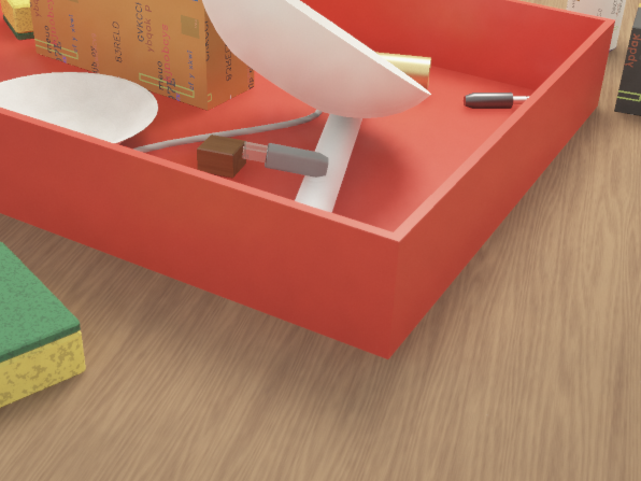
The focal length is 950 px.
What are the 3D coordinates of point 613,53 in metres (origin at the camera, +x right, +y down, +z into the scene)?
(0.282, -0.180, 0.916)

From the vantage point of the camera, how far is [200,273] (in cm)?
55.6

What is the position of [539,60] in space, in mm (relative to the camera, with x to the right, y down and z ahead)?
(186, -153, 810)

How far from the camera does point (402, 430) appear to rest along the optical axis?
465 millimetres

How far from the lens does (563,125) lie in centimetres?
71.4

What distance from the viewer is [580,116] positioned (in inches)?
29.88

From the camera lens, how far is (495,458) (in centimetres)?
45.1

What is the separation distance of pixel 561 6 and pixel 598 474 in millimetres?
701

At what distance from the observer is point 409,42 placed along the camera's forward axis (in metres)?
0.86

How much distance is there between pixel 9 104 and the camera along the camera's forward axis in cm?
73.2

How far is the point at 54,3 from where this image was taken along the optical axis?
81.2 centimetres

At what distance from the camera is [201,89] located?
2.486ft

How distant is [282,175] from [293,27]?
13.0 centimetres

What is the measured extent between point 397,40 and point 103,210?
1.293 ft

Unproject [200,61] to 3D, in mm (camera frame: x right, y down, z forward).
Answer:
(-93, -139, 746)
